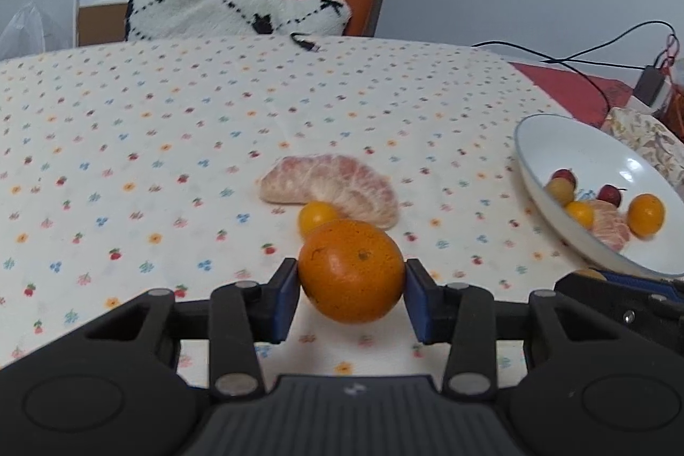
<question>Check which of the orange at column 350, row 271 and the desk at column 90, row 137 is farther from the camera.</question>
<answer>desk</answer>
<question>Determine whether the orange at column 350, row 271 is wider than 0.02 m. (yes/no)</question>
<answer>Yes</answer>
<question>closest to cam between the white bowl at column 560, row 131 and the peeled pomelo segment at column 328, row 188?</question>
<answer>peeled pomelo segment</answer>
